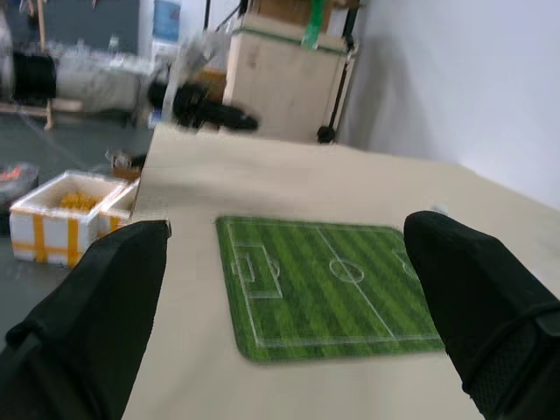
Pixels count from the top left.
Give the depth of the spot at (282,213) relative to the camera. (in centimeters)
41.8 centimeters

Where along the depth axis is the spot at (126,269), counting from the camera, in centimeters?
7.3 centimeters

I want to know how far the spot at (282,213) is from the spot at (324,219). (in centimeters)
5.2 centimeters

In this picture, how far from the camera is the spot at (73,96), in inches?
15.5 inches

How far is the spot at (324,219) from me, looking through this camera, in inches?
16.7 inches

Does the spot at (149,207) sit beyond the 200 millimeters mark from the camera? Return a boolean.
True

